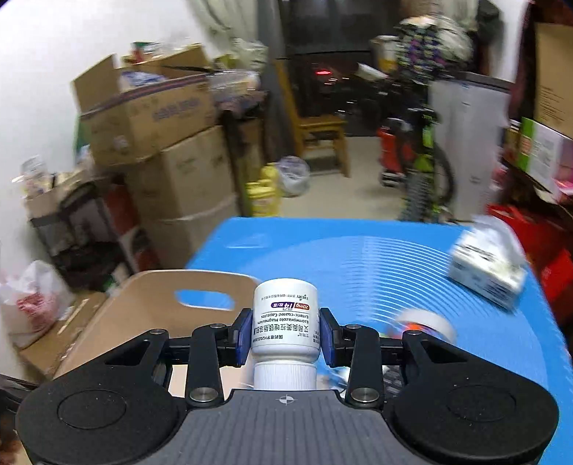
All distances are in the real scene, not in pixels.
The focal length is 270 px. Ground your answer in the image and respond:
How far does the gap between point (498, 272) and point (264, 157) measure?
1.67m

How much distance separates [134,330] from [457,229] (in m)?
0.63

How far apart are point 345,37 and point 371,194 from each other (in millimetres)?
1981

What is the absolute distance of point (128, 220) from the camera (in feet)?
3.31

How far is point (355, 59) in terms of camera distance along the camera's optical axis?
2.51 metres

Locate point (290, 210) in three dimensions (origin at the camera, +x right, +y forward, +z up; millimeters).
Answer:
(25, 1692, 137)

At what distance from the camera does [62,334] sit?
670mm

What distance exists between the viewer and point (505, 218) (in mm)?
807

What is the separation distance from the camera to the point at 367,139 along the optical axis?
9.705 feet

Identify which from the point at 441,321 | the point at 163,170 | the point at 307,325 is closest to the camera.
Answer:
the point at 307,325

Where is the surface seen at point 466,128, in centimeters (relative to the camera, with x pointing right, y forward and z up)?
(90.0, 109.3, 54.3)

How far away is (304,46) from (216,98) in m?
2.10

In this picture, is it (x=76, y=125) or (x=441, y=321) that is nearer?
(x=441, y=321)

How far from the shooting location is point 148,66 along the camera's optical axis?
0.93 meters

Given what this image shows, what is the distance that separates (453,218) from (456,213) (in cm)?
5.9

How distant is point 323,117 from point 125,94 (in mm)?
1699

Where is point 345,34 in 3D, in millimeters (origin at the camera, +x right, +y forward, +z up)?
(627, 2358, 2174)

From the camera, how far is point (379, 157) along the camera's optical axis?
7.865ft

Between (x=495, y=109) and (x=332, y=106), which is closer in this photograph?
(x=495, y=109)

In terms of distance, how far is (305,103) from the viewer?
288.1 cm

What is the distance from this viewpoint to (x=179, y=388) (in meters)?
0.29

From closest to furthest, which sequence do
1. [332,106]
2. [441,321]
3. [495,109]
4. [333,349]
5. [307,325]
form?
[333,349]
[307,325]
[441,321]
[495,109]
[332,106]

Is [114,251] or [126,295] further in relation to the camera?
[114,251]
